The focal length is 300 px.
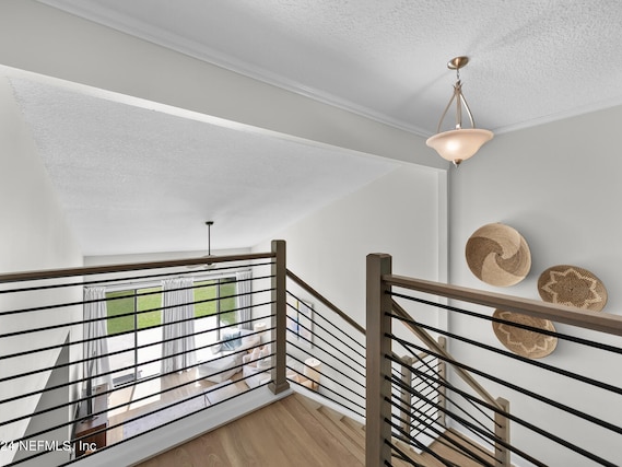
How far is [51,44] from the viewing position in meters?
1.34

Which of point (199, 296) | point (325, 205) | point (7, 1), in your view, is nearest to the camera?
point (7, 1)

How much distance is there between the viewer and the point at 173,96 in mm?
1598

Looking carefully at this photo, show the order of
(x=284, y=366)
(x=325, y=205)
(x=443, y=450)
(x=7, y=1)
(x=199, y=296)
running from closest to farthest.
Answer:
(x=7, y=1) → (x=284, y=366) → (x=443, y=450) → (x=325, y=205) → (x=199, y=296)

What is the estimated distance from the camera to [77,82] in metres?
1.39

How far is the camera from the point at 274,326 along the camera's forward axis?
204cm

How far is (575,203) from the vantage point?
2287 millimetres

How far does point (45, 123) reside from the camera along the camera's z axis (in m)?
1.96

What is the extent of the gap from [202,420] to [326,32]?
2.22m

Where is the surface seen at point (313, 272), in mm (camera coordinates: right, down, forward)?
(45, 643, 4955)

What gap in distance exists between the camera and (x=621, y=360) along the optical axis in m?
2.07

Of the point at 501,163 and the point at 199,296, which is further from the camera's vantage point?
the point at 199,296

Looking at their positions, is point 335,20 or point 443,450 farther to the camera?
point 443,450

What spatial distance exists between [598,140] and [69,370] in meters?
5.88

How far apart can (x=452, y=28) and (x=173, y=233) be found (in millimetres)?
4439

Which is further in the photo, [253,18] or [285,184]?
[285,184]

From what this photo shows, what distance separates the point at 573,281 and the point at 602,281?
176 mm

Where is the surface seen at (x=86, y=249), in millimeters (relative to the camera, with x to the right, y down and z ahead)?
(-3543, 261, 4961)

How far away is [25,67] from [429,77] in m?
2.02

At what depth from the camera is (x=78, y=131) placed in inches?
82.1

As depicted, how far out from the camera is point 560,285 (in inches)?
89.8

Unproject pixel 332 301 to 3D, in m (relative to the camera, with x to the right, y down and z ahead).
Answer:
(0.33, 1.01, 4.52)

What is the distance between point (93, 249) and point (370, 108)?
16.1 feet
